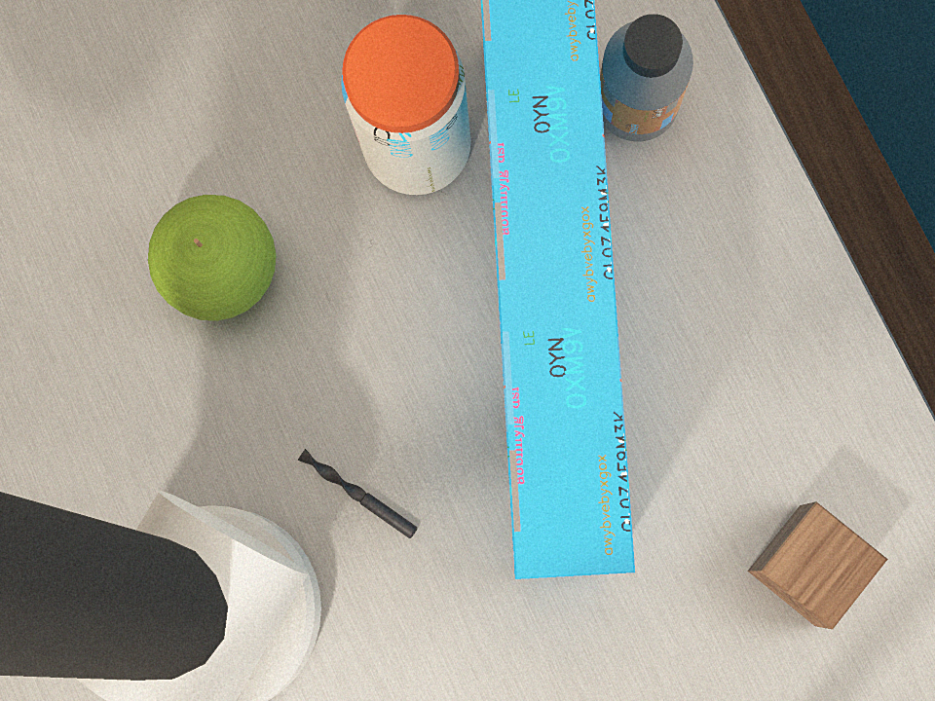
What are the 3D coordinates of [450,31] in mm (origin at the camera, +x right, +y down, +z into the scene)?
(-10, -188, 871)

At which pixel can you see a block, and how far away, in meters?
(817, 565), 0.772 meters

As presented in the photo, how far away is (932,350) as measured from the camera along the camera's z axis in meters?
1.51

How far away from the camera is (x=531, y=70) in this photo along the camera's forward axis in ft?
2.23

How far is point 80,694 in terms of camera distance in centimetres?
82.0

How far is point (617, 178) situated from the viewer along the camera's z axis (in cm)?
85.4

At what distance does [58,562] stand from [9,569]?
39 mm

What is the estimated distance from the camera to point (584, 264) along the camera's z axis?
664 millimetres

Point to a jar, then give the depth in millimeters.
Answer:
(407, 103), 728 millimeters

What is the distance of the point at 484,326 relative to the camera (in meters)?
0.84

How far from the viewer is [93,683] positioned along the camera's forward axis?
692 millimetres

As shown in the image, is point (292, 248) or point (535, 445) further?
point (292, 248)

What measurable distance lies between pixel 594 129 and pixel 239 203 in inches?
9.07

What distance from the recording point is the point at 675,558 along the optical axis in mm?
821

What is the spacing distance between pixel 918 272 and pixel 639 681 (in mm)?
847

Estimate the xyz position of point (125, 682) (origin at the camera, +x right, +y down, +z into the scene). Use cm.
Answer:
(-16.0, 15.5, 68.9)

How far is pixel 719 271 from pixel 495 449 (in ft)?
0.54

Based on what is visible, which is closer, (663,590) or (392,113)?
(392,113)
